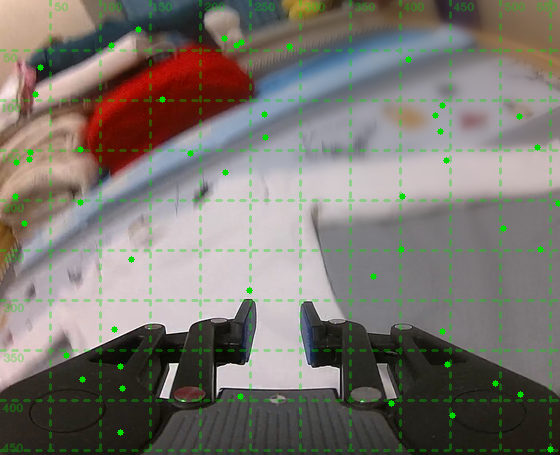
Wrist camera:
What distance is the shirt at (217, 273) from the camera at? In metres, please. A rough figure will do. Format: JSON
{"answer_m": 0.41}
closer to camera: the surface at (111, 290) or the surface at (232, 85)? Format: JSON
{"answer": "surface at (111, 290)"}
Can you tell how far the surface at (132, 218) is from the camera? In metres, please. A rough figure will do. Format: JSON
{"answer_m": 0.64}
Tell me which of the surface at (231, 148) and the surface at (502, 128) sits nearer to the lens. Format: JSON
{"answer": "surface at (502, 128)"}
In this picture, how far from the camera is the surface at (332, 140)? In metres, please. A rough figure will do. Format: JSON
{"answer_m": 0.56}
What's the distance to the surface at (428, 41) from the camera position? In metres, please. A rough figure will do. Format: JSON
{"answer_m": 0.78}
